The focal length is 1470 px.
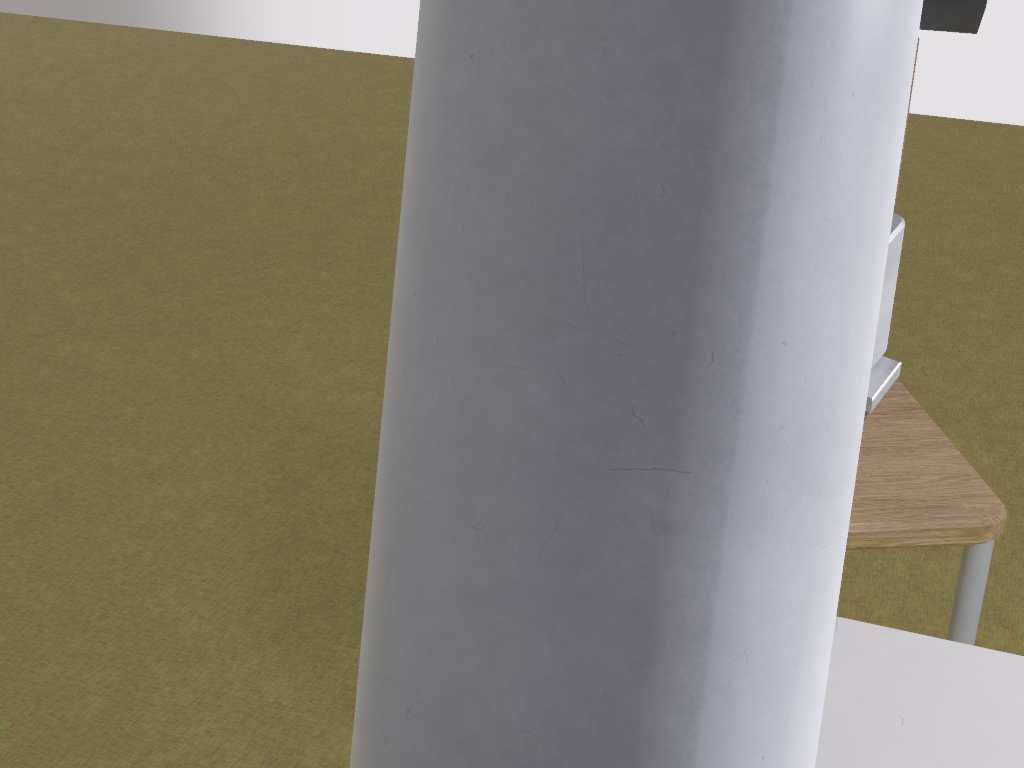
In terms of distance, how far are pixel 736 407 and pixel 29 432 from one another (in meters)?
2.480

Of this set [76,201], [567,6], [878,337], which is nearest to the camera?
[567,6]

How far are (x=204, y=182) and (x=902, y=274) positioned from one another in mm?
1786

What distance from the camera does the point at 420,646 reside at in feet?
0.791

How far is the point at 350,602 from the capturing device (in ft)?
6.886

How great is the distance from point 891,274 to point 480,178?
0.794 ft

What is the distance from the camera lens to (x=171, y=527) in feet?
7.452

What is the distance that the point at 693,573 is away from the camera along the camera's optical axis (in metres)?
0.226

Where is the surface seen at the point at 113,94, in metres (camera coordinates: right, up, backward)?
(-1.257, 0.913, -4.643)

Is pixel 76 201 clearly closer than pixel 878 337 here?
No

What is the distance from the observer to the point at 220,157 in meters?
4.056

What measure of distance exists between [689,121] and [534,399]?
4.8 cm

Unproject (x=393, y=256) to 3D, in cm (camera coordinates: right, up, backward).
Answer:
(-27.3, 29.3, -338.6)

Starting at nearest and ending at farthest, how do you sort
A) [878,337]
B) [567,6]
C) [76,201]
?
[567,6], [878,337], [76,201]

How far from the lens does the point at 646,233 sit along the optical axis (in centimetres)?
21.7

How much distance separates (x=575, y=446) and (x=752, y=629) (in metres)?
0.042

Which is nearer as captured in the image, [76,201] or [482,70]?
[482,70]

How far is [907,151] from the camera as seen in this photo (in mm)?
4306

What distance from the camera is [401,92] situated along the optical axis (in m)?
4.769

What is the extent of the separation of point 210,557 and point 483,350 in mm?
2035

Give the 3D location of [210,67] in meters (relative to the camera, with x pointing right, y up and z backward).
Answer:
(-1.026, 1.077, -5.006)

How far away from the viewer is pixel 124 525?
2.273 meters

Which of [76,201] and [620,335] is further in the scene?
[76,201]
